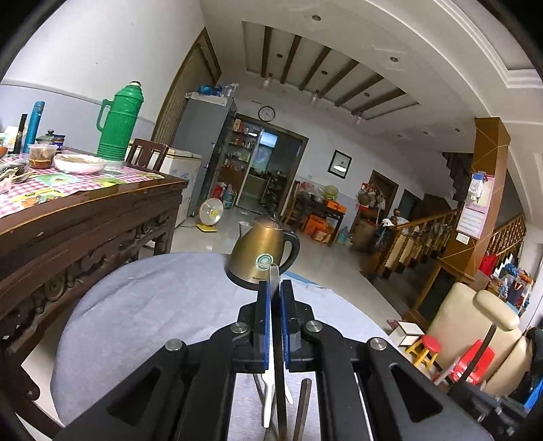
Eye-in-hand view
Ranking the grey-clothed worktop at (152, 305) and the brass kettle at (262, 253) by depth, the farther comes out as the brass kettle.
The distance separating the white fork at (269, 396) and the grey-clothed worktop at (152, 305) is roughly 30.5 cm.
From the viewpoint of this photo, the thin upright utensil at (274, 282) is 11.9 cm away.
The estimated distance from the thin upright utensil at (274, 282) to the brass kettle at (262, 253) is 47.4 cm.
The photo places the white fork at (269, 396) at a depth of 27.7 cm.
